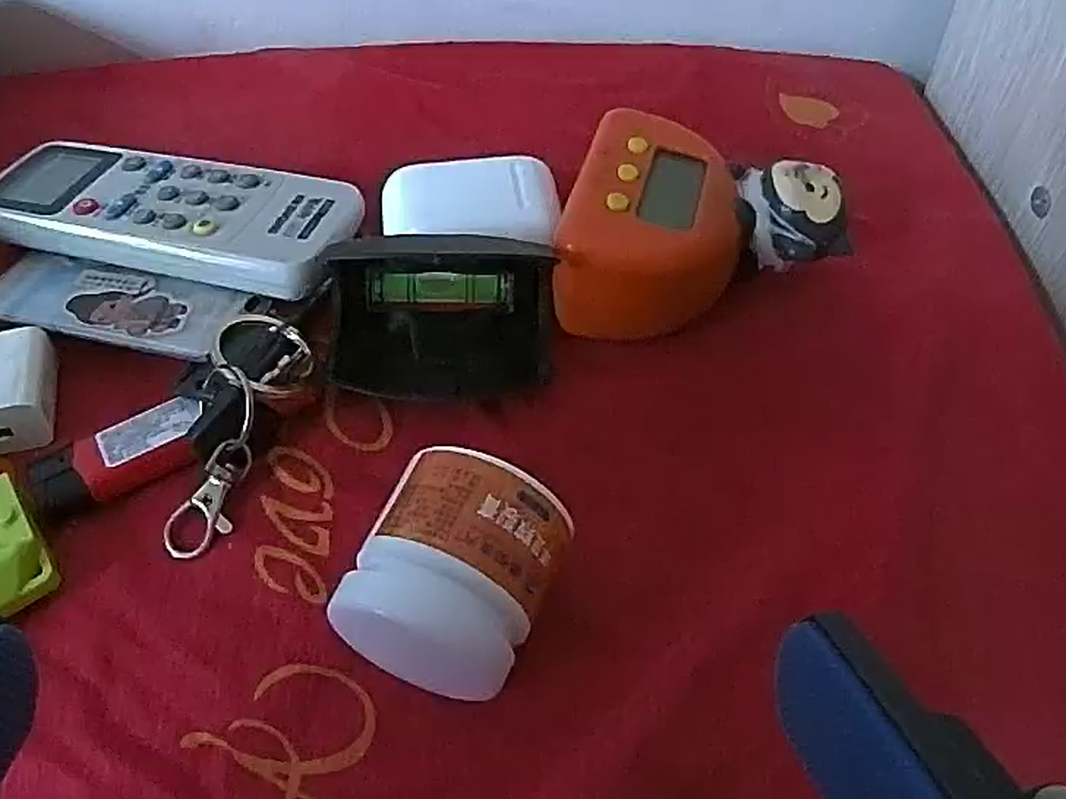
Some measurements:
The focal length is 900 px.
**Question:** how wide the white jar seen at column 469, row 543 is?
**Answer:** 3.5cm

